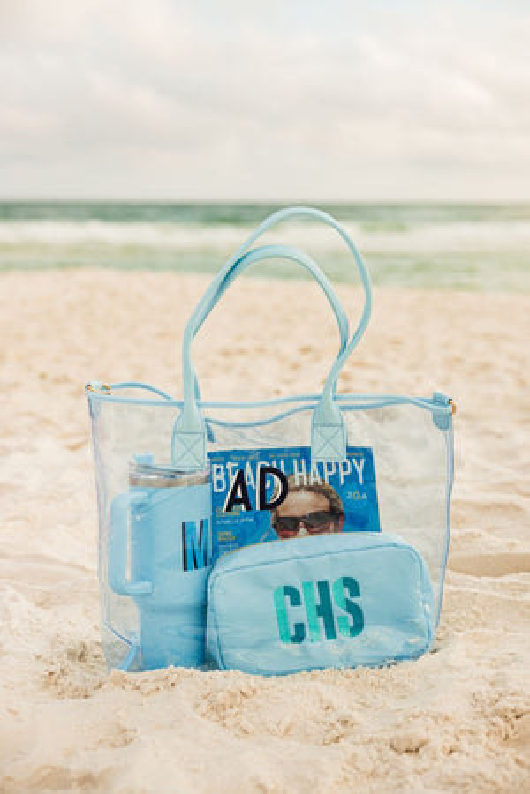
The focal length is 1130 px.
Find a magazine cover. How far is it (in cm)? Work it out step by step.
Pixel: (290, 494)
Endpoints: (212, 501), (375, 489)
Size in pixels = √((375 - 212)² + (501 - 489)²) = 163 px
True size ≈ 20.2 cm
Depth = focal length · true size / size in pixels = 1130 · 20.2 / 163 = 140.0 cm
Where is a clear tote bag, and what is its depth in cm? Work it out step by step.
Pixel: (271, 510)
Endpoints: (101, 595), (451, 422)
Size in pixels = √((451 - 101)² + (595 - 422)²) = 390 px
True size ≈ 47.8 cm
Depth = focal length · true size / size in pixels = 1130 · 47.8 / 390 = 138.5 cm
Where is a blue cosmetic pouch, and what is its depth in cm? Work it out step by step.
Pixel: (318, 604)
Endpoints: (207, 614), (431, 593)
Size in pixels = √((431 - 207)² + (614 - 593)²) = 225 px
True size ≈ 27.2 cm
Depth = focal length · true size / size in pixels = 1130 · 27.2 / 225 = 136.6 cm
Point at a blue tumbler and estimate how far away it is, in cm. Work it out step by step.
Pixel: (163, 560)
Endpoints: (152, 456), (172, 664)
Size in pixels = √((172 - 152)² + (664 - 456)²) = 209 px
True size ≈ 25.1 cm
Depth = focal length · true size / size in pixels = 1130 · 25.1 / 209 = 135.7 cm
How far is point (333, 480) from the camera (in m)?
1.407
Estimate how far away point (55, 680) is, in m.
1.364
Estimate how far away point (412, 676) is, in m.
1.342
